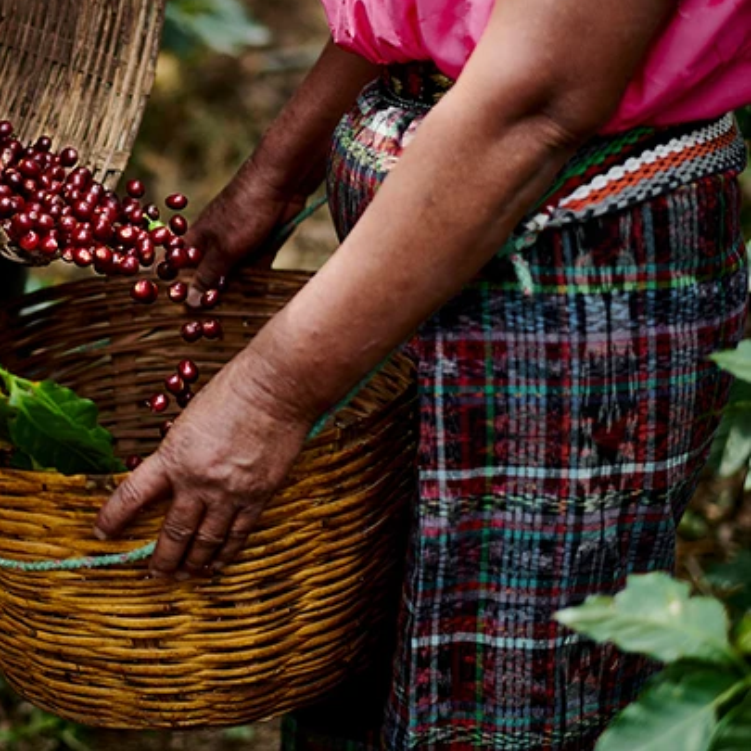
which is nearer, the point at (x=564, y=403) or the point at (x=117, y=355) the point at (x=564, y=403)
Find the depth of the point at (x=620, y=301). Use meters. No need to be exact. 1.6 metres
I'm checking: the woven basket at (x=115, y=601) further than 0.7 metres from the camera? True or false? true
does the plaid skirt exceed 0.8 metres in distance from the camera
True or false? true
